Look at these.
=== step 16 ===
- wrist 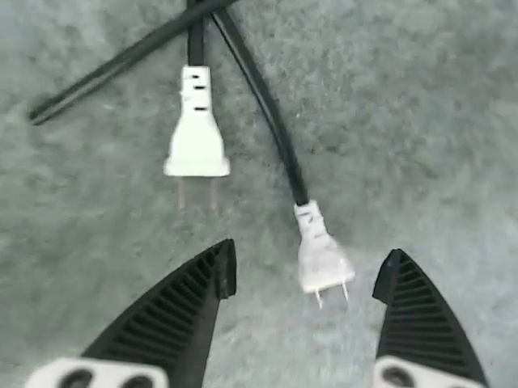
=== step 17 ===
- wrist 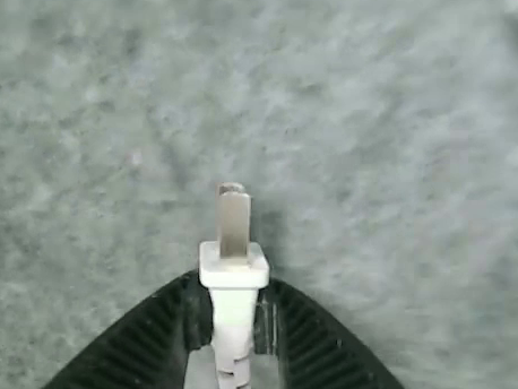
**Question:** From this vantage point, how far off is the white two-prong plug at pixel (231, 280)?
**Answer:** Estimated at 11.6 centimetres.

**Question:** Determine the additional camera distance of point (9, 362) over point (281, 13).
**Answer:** That's about 5.9 centimetres.

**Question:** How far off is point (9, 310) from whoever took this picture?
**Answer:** It's 16.5 centimetres away.

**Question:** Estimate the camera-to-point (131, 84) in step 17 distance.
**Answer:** Point (131, 84) in step 17 sits about 12.9 centimetres away.

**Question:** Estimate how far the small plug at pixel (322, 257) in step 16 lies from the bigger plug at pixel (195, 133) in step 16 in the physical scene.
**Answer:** Close to 7.4 centimetres.

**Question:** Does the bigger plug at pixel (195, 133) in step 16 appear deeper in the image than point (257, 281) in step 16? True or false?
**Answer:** False.

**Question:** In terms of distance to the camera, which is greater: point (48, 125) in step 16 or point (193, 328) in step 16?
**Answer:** Point (48, 125) in step 16.

